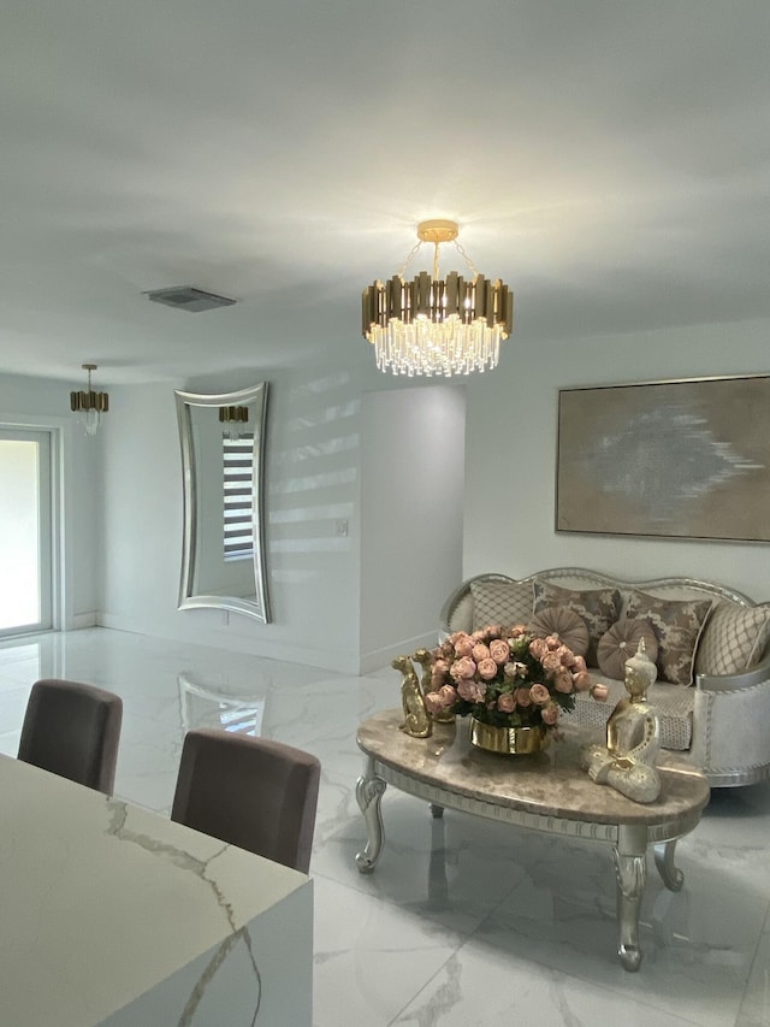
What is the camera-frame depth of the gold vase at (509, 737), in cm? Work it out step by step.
Edge pixels: (470, 735), (546, 743)
True size parallel to the image plane ≈ 26.5 cm
Apparent size = √((546 - 470)² + (743 - 735)²) = 76 px
Focal length ≈ 740 px
Depth = focal length × true size / apparent size = 740 × 26.5 / 76 = 258.0 cm
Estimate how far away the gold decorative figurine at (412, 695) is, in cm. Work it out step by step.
Edge pixels: (409, 655), (418, 739)
True size parallel to the image plane ≈ 31.7 cm
Apparent size = √((418 - 409)² + (739 - 655)²) = 84 px
Depth = focal length × true size / apparent size = 740 × 31.7 / 84 = 279.3 cm
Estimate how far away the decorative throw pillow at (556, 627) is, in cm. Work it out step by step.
Edge pixels: (530, 619), (588, 648)
True size parallel to the image plane ≈ 35.4 cm
Apparent size = √((588 - 530)² + (648 - 619)²) = 65 px
Depth = focal length × true size / apparent size = 740 × 35.4 / 65 = 403.0 cm
